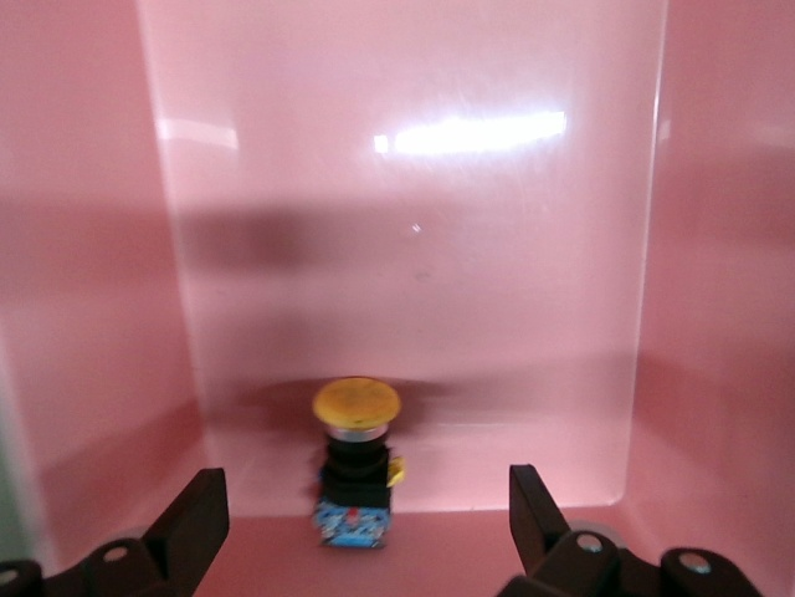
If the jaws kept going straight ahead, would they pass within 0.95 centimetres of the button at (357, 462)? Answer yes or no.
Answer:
no
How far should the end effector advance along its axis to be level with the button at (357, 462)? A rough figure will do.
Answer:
approximately 2 inches
